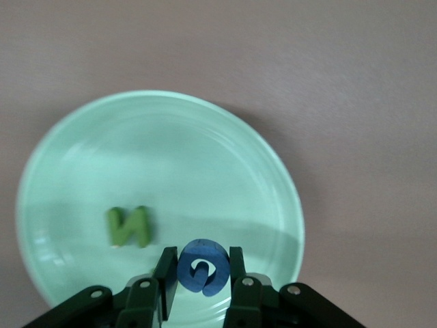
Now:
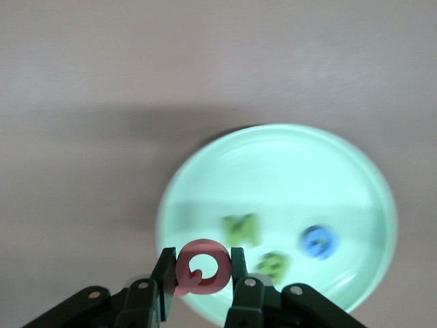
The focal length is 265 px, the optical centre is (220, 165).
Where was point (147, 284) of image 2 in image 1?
on the gripper
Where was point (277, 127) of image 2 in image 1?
[164, 97]
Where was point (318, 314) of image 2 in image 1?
on the gripper
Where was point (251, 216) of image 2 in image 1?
[141, 209]
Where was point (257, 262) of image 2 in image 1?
[147, 268]
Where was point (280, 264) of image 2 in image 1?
hidden
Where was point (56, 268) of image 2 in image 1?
out of view
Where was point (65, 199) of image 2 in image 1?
out of view
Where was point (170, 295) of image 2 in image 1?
on the gripper
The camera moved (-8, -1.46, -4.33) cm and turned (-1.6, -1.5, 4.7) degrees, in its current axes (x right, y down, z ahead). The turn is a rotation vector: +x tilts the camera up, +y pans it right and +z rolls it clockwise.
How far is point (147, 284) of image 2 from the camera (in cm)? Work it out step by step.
Match in image 1: it moves with the camera, so can't triangulate
Estimated depth: about 11.5 cm
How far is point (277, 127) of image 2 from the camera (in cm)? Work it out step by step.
Match in image 1: (164, 97)
Lens distortion: small
With the camera's turn undone = (164, 97) rotated by (1.6, 1.5, -4.7) degrees = (165, 94)
Parallax in x = 165 - 277 = -112 px
Pixels from centre = 165 - 220 = -55 px
Depth = (focal length * move right - pixels from centre * move ahead) / parallax = (265 * (-8) - (-55) * (-4.33)) / (-112) = (-2120 - 238.15) / (-112) = -2358.15 / (-112) = 21.1 cm
